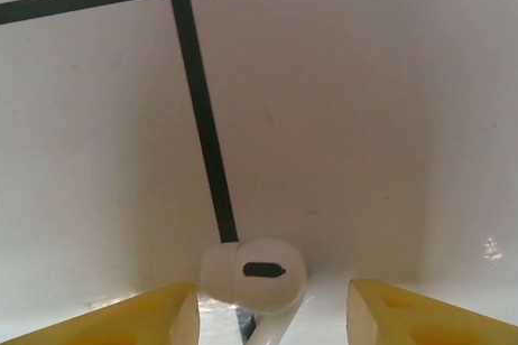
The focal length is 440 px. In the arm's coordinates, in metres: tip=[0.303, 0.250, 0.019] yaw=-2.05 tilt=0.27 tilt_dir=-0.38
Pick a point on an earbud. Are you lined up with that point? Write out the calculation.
Earbud: at (257, 276)
Spot straight below the gripper: (272, 304)
Offset right in the image ≈ -0.003 m
Offset up in the image ≈ 0.005 m
Image right, in the arm's axes = (cos(yaw), sin(yaw)) = (cos(-2.05), sin(-2.05)) = (-0.461, -0.887)
Image up, in the arm's axes = (-sin(yaw), cos(yaw)) = (0.887, -0.461)
Move = offset right × image right + offset up × image up = -0.003 × (-0.461, -0.887) + 0.005 × (0.887, -0.461) = (0.006, 0.000) m
Target = tip + move = (0.303, 0.250) + (0.006, 0.000) = (0.309, 0.250) m
Distance to move = √(0.006² + 0.000²) = 0.006 m
Lined up (within 0.02 m)? 0.006 < 0.02, so yes
